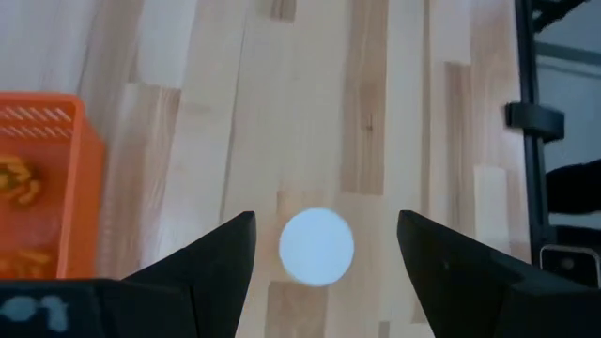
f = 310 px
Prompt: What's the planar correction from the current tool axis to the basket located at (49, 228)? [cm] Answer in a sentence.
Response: Move the gripper 19.3 cm to the left and 5.7 cm down.

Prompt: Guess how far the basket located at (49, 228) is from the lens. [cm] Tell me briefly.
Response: Approximately 21.7 cm.

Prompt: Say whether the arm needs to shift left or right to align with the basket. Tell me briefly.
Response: I'm going with left.

